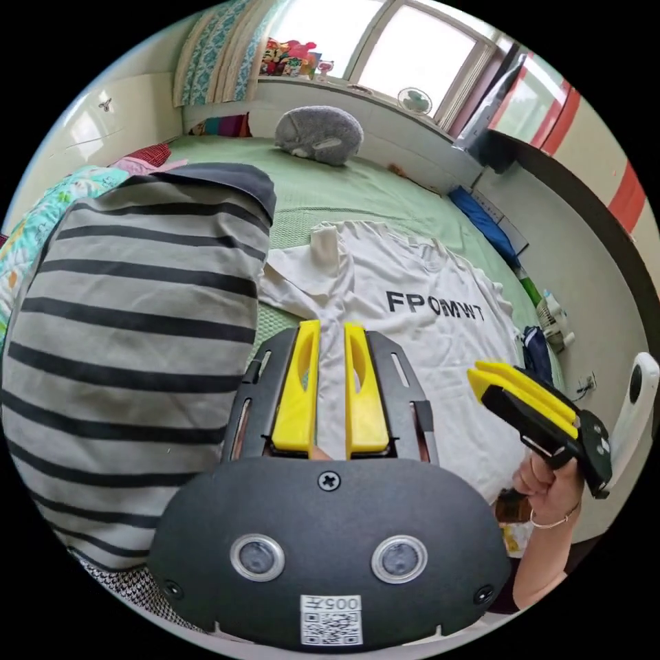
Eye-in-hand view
> depth of the spot at pixel <454, 444>
(A) 23.4 centimeters (B) 34.6 centimeters (C) 51.2 centimeters
A
> What's the z-distance of the spot at pixel <436, 205> from the camera?
(A) 79.7 centimeters (B) 129.0 centimeters
A
> Checking: how far is the spot at pixel <234, 200> from my camera right now?
(A) 12.9 centimeters (B) 26.8 centimeters
A
> Please estimate how far the spot at pixel <454, 444> lies from the spot at pixel <432, 367>.
(A) 13.1 centimeters (B) 7.7 centimeters (C) 4.6 centimeters
A
> Who's closer to the camera, the spot at pixel <432, 205> or the spot at pixel <457, 319>?
(A) the spot at pixel <457, 319> (B) the spot at pixel <432, 205>
A
